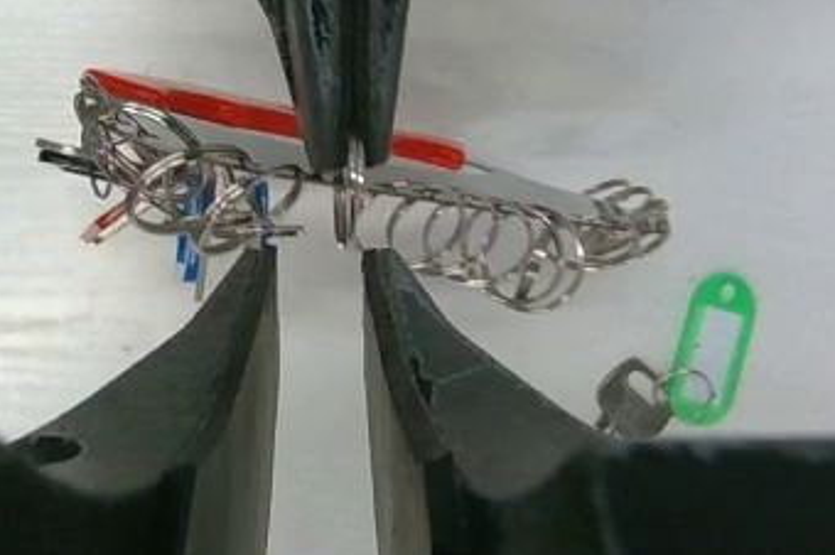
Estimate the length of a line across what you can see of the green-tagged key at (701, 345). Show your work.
Physical size ≈ 2.3 cm
Edge pixels: (678, 339), (745, 358)
Apparent size = √((745 − 678)² + (358 − 339)²) = 70 px
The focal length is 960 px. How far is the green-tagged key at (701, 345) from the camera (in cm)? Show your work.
Distance = focal length × physical size / apparent size = 960 × 2.3 / 70 = 31.5 cm
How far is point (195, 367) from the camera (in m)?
0.095
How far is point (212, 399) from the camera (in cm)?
8.7
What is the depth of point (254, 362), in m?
0.100
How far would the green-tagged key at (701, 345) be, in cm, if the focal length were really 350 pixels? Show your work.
Distance = focal length × physical size / apparent size = 350 × 2.3 / 70 = 11.5 cm
